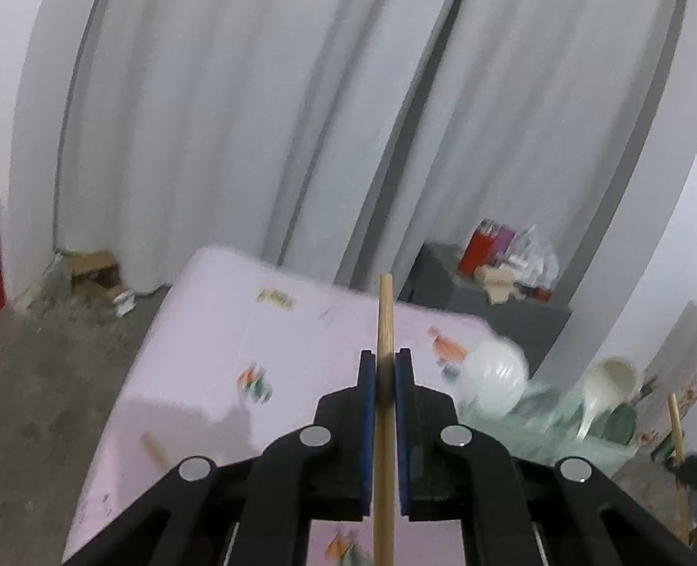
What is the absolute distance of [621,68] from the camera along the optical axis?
1109 mm

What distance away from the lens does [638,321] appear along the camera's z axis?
1251 millimetres

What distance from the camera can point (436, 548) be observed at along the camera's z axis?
290 millimetres

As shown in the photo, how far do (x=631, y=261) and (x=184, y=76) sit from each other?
1685 mm

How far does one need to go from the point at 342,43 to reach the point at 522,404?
3.534 feet

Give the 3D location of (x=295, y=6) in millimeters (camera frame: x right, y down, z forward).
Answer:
(-170, -782, 892)

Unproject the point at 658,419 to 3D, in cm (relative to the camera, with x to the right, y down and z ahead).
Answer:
(129.8, 60.8, 117.5)

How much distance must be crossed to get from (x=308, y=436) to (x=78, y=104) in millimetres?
1368

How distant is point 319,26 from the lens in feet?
3.058

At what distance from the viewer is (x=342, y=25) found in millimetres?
964

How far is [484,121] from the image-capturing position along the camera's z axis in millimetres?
1170

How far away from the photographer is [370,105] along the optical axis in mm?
1008

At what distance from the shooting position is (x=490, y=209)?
4.541ft

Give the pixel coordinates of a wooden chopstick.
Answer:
(385, 471)

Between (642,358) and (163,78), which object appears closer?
(163,78)

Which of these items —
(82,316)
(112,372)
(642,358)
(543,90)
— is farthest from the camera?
(642,358)

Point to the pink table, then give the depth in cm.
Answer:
(233, 332), 48.4 cm

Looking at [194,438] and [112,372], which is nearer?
[194,438]

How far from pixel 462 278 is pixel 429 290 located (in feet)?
0.455
